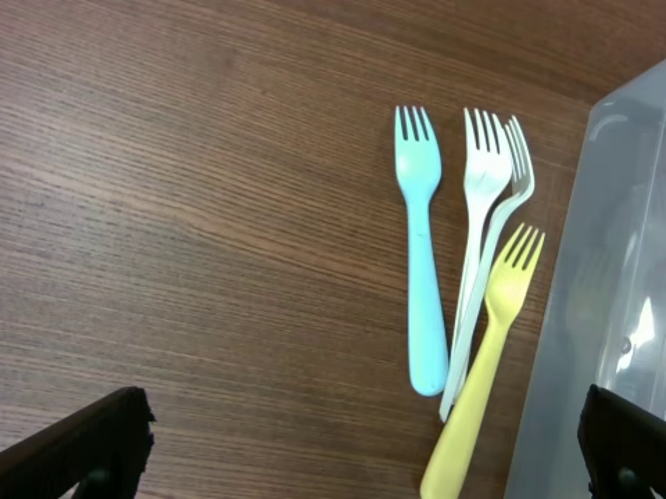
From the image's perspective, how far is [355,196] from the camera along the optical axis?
24.4 cm

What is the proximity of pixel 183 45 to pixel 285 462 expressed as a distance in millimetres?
219

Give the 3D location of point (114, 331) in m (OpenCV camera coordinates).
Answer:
(-0.103, 0.039, 0.222)

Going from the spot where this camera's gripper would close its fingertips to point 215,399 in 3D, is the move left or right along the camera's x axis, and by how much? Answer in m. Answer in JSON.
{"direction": "left", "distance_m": 0.064}

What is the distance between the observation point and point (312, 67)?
0.810 ft

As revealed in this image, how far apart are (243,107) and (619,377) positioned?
0.880 feet

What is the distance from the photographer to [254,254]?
0.234 metres

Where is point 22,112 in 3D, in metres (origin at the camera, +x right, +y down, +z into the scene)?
(-0.147, -0.065, 0.224)

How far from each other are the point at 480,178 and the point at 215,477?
20.4 centimetres

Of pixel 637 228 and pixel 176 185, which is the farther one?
pixel 637 228

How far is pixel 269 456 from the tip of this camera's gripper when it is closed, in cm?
15.4

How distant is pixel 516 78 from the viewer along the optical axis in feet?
0.871

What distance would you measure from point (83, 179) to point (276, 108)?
100 mm

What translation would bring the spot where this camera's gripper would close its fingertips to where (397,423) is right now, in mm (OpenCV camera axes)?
(28, 59, 142)

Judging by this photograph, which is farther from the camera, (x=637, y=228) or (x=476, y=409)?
(x=637, y=228)

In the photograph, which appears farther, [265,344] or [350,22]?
[350,22]

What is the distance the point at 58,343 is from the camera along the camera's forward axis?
0.716 feet

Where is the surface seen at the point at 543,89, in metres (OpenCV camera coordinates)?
(0.130, -0.099, 0.268)

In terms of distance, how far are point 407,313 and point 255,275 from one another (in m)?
0.083

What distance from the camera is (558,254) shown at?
25.9cm

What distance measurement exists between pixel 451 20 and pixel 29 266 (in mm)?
260

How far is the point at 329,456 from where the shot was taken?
0.231 meters

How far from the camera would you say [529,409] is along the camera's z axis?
249 mm

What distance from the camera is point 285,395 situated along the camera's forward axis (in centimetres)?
23.0

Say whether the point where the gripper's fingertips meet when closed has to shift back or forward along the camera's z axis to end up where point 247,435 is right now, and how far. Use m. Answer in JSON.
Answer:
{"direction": "forward", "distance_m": 0.131}
